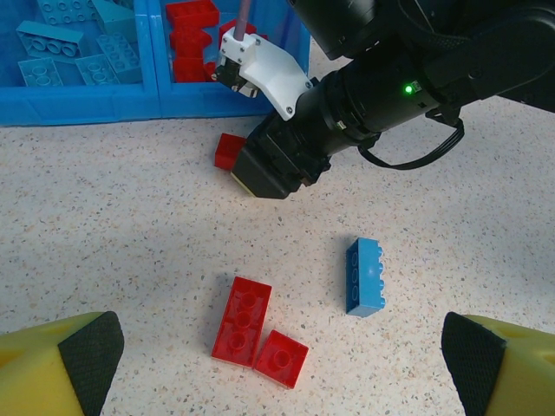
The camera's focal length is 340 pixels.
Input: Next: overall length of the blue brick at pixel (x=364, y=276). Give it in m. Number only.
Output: 0.068
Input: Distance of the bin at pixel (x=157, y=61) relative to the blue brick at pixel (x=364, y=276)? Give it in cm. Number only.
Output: 26.4
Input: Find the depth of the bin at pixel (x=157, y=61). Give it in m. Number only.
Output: 0.302
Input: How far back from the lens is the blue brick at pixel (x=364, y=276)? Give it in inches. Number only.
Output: 11.4
